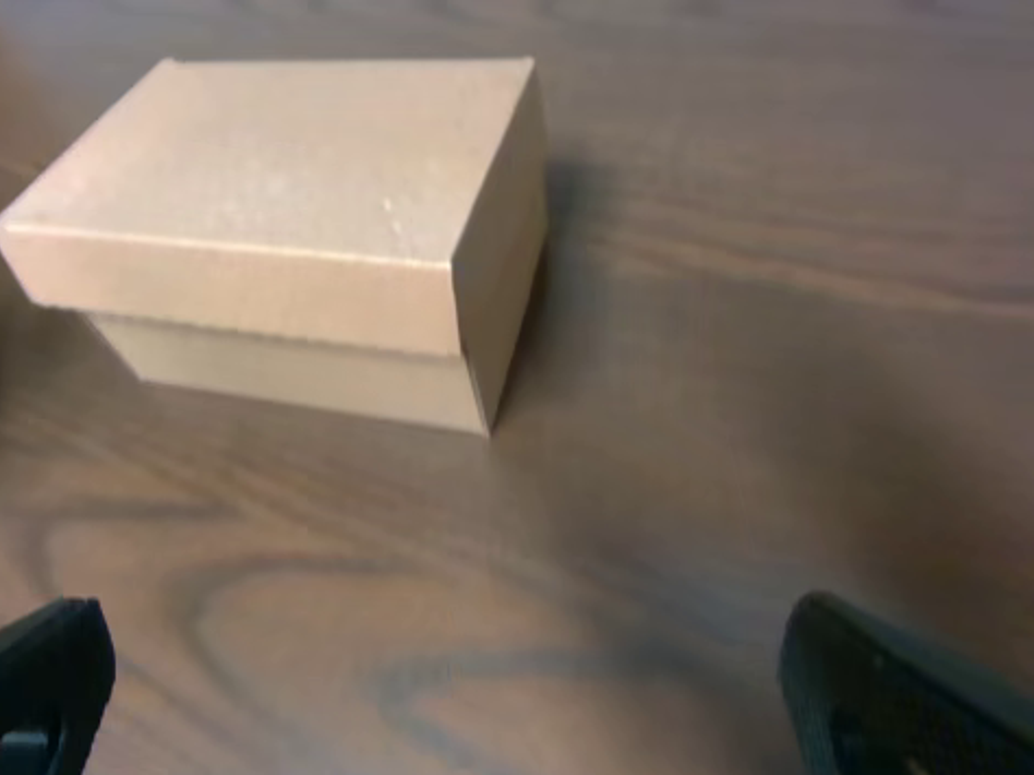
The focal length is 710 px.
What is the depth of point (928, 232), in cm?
33.6
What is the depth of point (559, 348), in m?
0.34
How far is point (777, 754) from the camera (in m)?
0.23
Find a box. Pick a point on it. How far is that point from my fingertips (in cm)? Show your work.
Where the fingertips would meet: at (439, 650), depth ≈ 9.5 cm
Box: at (280, 225), depth ≈ 24.8 cm
Ahead = object depth − fingertip depth = 24.8 − 9.5 = 15.3 cm
Right of the fingertips ≈ -5.6 cm
Down from the fingertips ≈ -9.2 cm
Straight-line distance = √(ahead² + right² + down²) = √(15.3² + (-5.6)² + (-9.2)²) = 18.7 cm
